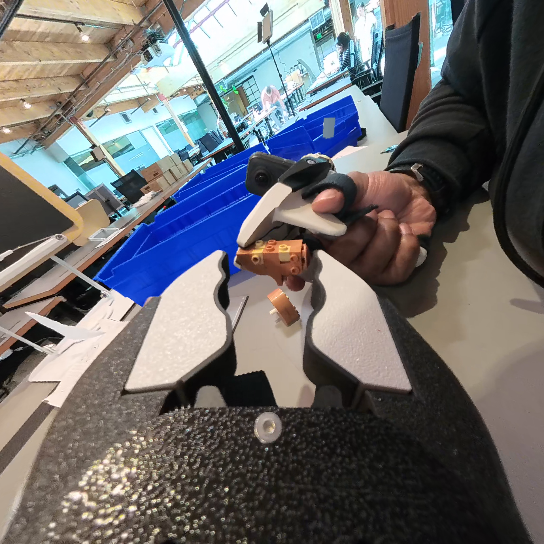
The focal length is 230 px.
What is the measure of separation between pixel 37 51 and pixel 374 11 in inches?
216.64

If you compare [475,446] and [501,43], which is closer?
[475,446]

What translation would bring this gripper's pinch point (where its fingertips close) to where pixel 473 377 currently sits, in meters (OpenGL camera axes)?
(0.128, -0.078, -0.001)

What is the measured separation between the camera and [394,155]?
0.28 m

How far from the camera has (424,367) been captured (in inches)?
2.59

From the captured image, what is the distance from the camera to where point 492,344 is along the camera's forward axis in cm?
15.3

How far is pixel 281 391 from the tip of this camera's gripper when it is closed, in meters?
0.12

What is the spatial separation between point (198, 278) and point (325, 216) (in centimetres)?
9.7

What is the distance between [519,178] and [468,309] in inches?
3.66

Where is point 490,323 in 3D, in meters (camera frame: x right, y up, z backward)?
(0.155, -0.037, -0.162)

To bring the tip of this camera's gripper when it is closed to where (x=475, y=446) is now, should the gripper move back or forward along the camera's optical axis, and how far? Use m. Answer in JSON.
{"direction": "back", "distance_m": 0.093}

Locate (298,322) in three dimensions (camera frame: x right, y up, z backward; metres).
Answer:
(0.028, -0.053, -0.240)

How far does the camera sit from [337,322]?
80mm

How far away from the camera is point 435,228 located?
0.25 m

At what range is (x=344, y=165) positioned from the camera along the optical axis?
19.95 inches

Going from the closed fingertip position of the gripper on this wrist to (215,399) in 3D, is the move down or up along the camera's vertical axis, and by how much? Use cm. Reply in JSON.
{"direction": "down", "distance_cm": 4.3}

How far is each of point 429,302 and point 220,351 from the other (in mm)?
193

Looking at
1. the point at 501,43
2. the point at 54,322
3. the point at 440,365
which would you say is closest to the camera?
the point at 440,365

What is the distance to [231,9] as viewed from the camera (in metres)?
4.80

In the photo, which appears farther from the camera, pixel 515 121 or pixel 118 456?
pixel 515 121

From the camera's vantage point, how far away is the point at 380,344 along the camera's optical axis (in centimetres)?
7.2

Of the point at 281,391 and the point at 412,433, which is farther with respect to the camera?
the point at 281,391

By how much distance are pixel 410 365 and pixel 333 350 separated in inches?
0.86

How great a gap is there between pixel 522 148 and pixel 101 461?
0.711 feet

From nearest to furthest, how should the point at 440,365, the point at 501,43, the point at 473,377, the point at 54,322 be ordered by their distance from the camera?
the point at 440,365 < the point at 473,377 < the point at 501,43 < the point at 54,322

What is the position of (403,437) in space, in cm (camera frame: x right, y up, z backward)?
(2.8, -3.5, -4.8)

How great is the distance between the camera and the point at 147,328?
7.7 centimetres
